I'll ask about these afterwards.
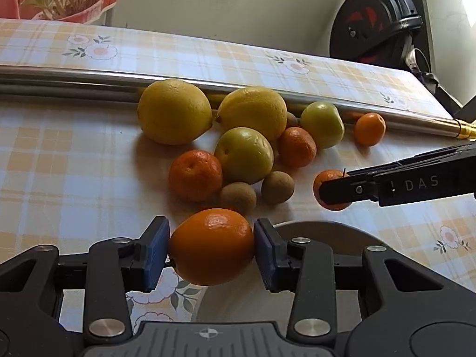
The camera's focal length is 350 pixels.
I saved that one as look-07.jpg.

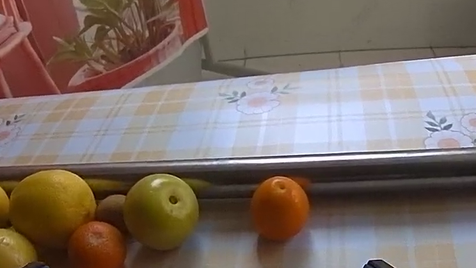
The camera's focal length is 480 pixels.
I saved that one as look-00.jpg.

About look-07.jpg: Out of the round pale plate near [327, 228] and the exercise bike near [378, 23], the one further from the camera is the exercise bike.
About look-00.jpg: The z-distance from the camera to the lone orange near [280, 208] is 27.5 centimetres.
